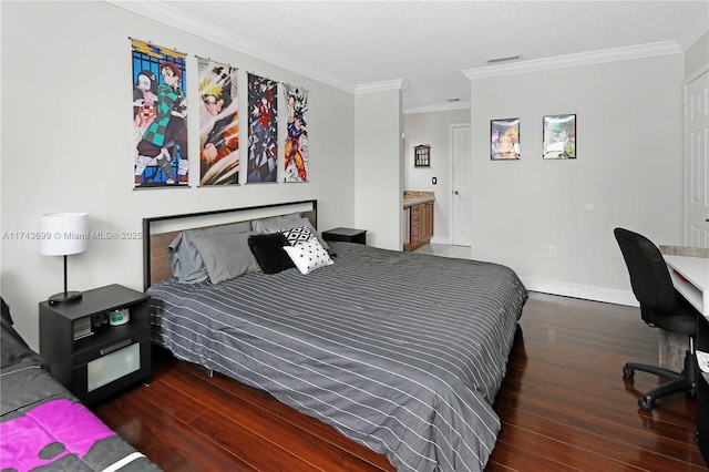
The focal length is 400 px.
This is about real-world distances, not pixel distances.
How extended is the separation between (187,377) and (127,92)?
1.98 meters

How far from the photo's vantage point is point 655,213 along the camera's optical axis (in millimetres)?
3959

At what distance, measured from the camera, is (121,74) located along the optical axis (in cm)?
272

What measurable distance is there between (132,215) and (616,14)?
155 inches

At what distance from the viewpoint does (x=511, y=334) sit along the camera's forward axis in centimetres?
261

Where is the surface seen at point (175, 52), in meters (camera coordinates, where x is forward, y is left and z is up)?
(3.05, 1.37, 1.40)

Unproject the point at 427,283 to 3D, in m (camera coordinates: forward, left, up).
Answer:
(2.94, -0.53, -0.35)

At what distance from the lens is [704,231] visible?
332 centimetres

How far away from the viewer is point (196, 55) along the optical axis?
3.22 m

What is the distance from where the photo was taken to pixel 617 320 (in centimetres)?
364

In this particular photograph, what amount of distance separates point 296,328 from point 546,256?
3.46 m

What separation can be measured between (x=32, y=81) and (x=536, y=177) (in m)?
4.48

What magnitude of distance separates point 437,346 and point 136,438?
1.56m

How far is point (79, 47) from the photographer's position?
8.20 ft

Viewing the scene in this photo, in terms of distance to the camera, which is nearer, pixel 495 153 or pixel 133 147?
pixel 133 147

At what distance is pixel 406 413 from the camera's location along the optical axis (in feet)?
5.40

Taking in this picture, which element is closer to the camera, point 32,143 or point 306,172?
point 32,143

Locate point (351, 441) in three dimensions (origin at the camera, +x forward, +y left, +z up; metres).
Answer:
(2.01, 0.01, -1.03)

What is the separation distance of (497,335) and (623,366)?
1.21m

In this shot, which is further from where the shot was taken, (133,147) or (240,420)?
(133,147)

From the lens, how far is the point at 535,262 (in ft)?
15.1

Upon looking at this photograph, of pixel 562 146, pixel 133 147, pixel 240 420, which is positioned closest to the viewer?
pixel 240 420

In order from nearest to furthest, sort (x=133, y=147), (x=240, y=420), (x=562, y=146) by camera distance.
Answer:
1. (x=240, y=420)
2. (x=133, y=147)
3. (x=562, y=146)
